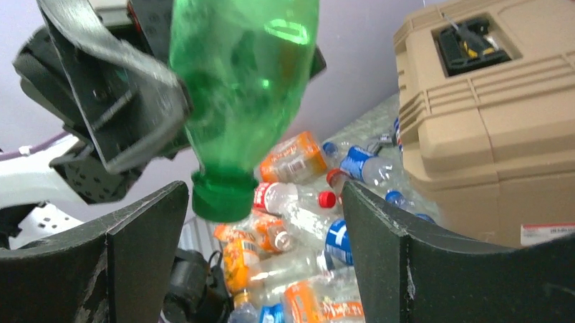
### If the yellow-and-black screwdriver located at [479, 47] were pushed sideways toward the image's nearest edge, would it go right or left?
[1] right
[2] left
1

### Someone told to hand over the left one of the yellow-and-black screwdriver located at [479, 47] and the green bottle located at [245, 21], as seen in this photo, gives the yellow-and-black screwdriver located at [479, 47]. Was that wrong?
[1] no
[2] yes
2

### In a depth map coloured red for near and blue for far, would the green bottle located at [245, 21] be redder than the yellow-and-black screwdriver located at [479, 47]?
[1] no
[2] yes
2

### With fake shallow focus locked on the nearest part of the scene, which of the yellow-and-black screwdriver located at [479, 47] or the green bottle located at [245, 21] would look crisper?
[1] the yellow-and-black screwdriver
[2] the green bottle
2

